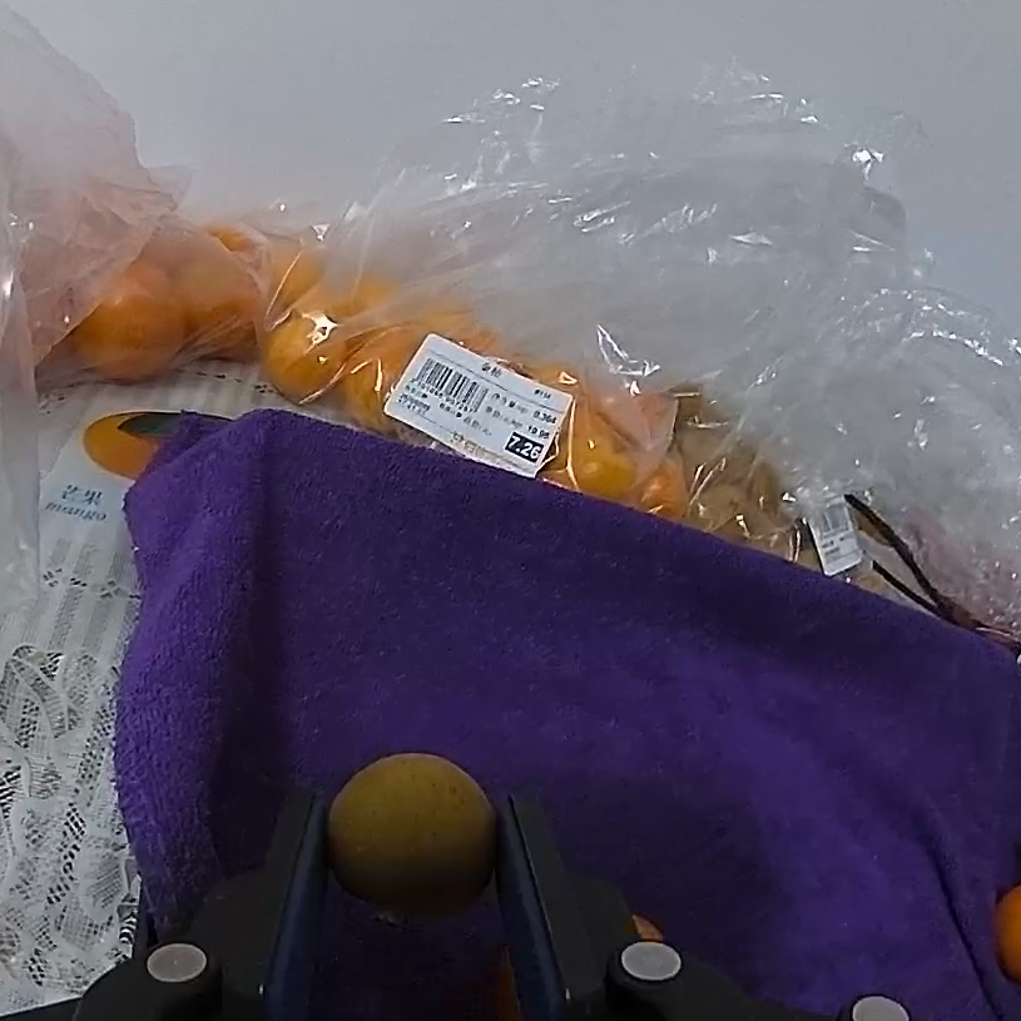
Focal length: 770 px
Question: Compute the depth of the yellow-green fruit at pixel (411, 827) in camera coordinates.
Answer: 11.0 centimetres

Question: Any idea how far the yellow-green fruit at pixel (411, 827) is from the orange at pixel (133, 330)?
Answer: 19.7 centimetres

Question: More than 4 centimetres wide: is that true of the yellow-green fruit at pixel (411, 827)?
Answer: No

